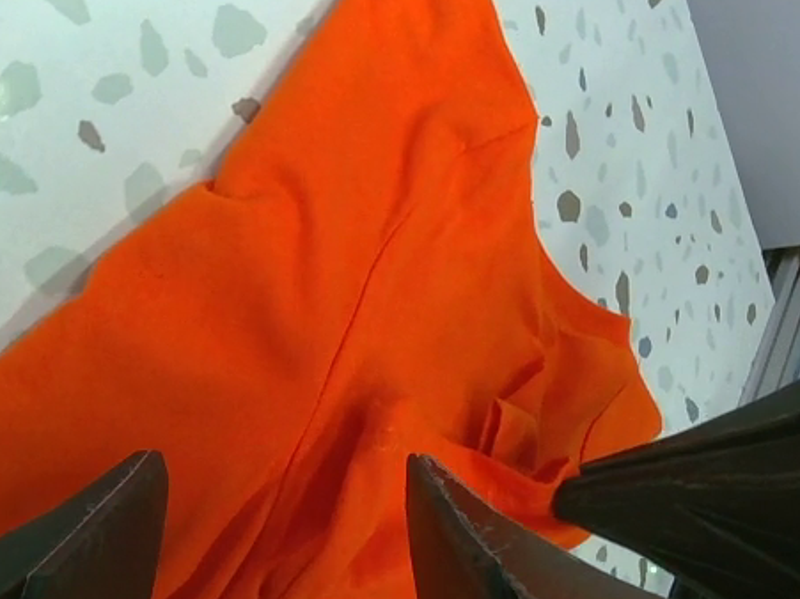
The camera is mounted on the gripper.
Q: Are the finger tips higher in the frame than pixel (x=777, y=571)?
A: Yes.
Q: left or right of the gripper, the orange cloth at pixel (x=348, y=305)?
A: Hmm, right.
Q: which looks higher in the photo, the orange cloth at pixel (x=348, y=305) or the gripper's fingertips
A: The orange cloth at pixel (x=348, y=305) is higher in the photo.
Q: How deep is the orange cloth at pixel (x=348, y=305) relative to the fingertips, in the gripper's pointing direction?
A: Approx. 0.069 m.
